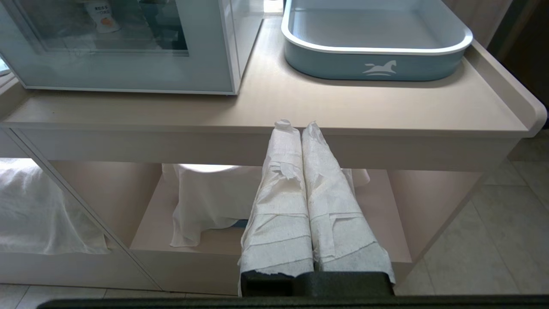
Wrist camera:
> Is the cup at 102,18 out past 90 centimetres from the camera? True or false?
false
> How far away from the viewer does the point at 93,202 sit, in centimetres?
67.4 centimetres
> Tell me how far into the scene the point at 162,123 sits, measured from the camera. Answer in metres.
0.434 metres
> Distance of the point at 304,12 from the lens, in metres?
0.714 metres
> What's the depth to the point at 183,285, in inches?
40.2 inches
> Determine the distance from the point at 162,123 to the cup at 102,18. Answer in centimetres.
16.5 centimetres
